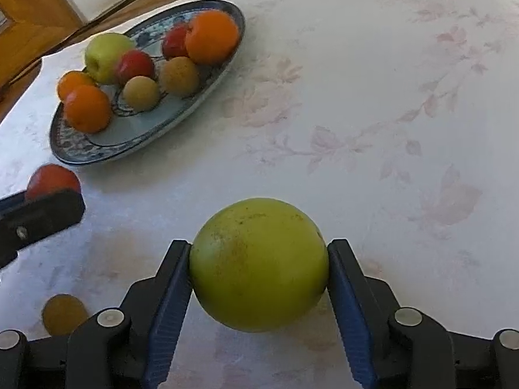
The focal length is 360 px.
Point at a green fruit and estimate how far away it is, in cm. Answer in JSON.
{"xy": [259, 266], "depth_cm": 9.8}
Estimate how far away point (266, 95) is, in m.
0.209
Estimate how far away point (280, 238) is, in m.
0.102
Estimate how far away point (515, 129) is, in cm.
13.2
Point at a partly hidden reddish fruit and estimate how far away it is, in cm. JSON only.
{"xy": [48, 178], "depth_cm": 16.0}
